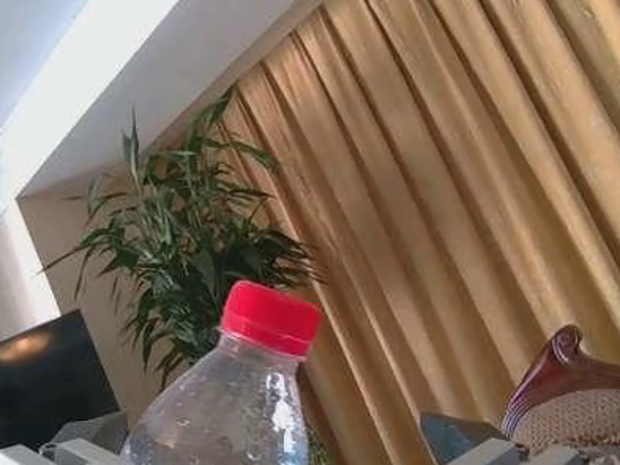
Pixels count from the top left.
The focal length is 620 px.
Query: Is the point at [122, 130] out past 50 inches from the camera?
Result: yes
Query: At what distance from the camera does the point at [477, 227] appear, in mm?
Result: Around 2342 millimeters.
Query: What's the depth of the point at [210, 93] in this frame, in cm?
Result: I'd say 276 centimeters.
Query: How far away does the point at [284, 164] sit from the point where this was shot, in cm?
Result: Roughly 278 centimeters.
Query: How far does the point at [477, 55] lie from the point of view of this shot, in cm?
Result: Around 227 centimeters.
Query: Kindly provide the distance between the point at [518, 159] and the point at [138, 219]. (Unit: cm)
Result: About 136 centimeters apart.
